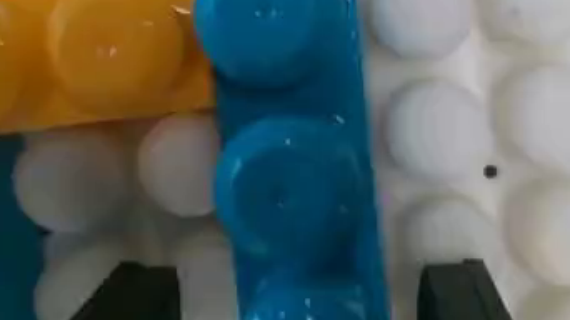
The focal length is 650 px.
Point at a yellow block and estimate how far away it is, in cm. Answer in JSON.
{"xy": [90, 50], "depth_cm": 11.9}
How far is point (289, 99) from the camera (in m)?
0.123
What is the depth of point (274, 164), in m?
0.114
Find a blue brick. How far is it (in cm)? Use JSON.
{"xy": [275, 0], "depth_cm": 11.3}
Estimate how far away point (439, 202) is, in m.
0.167
